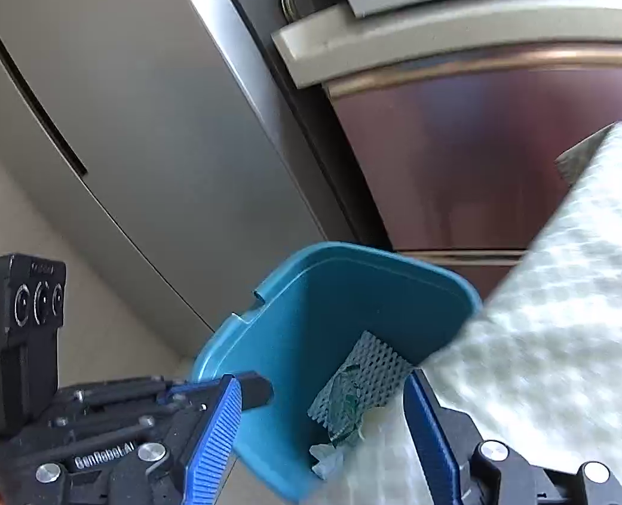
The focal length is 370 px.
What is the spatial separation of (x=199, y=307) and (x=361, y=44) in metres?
0.737

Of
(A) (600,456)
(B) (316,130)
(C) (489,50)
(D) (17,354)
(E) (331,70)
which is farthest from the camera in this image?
(B) (316,130)

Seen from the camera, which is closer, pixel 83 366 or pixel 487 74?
pixel 487 74

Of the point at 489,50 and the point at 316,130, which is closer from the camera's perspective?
the point at 489,50

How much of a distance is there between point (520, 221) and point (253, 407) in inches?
18.64

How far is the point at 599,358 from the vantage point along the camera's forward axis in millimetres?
111

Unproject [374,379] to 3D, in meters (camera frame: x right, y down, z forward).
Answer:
(0.066, 0.131, 0.359)

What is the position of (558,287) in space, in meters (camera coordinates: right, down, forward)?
(0.116, 0.013, 0.143)

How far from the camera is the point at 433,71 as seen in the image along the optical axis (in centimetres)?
38.6

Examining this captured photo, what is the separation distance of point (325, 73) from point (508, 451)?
0.471 meters

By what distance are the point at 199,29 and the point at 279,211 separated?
28.5cm

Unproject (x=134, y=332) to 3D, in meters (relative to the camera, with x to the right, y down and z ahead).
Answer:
(-0.638, 0.275, 1.189)

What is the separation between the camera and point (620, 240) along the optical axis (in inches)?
5.57

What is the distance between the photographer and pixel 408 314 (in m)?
0.308

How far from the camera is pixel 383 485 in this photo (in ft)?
0.383

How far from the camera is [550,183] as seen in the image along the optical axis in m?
0.412

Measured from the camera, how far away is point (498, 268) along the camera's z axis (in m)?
0.537

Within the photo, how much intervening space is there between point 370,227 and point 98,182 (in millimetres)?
561

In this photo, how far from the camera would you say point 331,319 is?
1.202ft

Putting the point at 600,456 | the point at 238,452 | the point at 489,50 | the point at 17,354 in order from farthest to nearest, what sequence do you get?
the point at 489,50 > the point at 238,452 > the point at 17,354 > the point at 600,456

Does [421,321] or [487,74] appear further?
[487,74]

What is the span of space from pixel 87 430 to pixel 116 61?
19.87 inches

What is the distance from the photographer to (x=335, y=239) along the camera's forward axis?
56.1 cm
